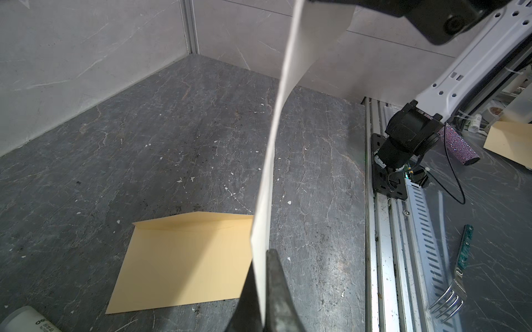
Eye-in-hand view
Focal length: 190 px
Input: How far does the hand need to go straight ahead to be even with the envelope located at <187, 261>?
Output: Approximately 129 mm.
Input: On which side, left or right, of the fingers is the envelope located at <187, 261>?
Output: Left.
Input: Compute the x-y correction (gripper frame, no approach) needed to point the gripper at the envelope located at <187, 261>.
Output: Left: 119 mm and down: 175 mm.
